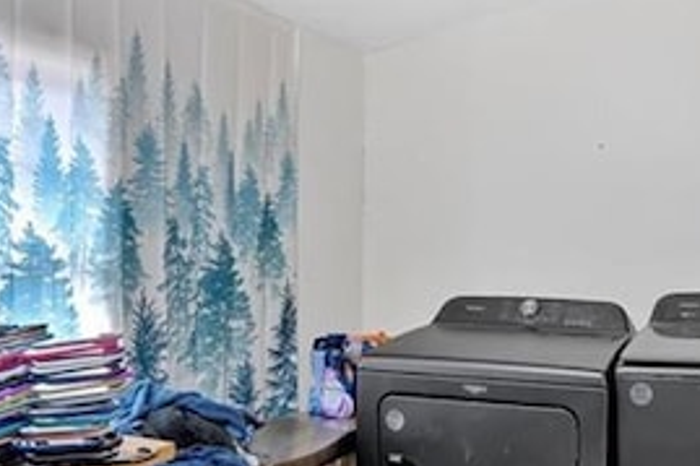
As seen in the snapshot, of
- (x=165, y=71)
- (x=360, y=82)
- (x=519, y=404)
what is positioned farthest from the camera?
(x=360, y=82)

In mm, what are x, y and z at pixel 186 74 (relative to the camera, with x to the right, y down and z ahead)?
(-454, -465, 2487)

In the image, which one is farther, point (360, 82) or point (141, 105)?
point (360, 82)

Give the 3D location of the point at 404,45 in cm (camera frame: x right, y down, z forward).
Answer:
(25, -78, 331)

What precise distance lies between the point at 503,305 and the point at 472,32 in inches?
45.2

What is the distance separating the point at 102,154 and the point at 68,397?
842 millimetres

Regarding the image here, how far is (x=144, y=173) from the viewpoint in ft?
7.64

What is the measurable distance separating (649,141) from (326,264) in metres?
1.33

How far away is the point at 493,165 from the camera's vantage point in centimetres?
308

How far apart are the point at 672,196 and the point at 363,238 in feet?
4.29

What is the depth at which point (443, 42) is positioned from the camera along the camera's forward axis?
3.22 meters

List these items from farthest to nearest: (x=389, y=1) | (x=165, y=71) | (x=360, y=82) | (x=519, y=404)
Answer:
1. (x=360, y=82)
2. (x=389, y=1)
3. (x=165, y=71)
4. (x=519, y=404)

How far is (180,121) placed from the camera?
8.05 ft

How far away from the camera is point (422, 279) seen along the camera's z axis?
127 inches

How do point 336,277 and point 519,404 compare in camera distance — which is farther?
point 336,277

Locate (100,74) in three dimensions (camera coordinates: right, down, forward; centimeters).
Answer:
(-61, -40, 221)

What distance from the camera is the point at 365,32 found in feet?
10.3

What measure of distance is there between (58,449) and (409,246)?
194 centimetres

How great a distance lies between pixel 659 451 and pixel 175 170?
157 centimetres

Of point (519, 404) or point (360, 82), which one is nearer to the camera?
point (519, 404)

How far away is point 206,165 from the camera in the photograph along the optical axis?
255 centimetres

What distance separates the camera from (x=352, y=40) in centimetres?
324

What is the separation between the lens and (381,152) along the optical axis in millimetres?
3356
